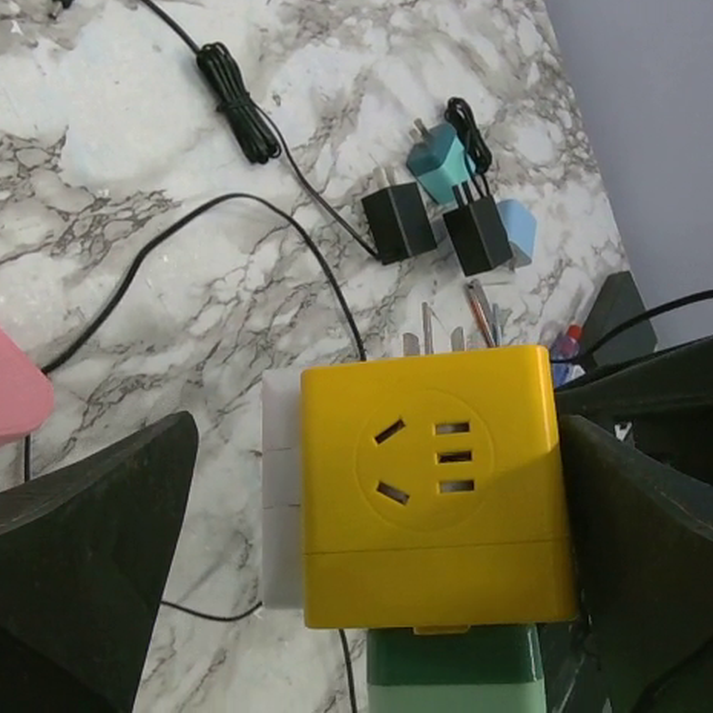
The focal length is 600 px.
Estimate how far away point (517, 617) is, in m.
0.122
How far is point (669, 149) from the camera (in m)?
0.694
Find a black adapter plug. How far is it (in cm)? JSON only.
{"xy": [394, 210], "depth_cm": 39.1}
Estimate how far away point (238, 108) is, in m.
0.325
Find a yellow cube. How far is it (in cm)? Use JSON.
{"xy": [436, 509], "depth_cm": 13.0}
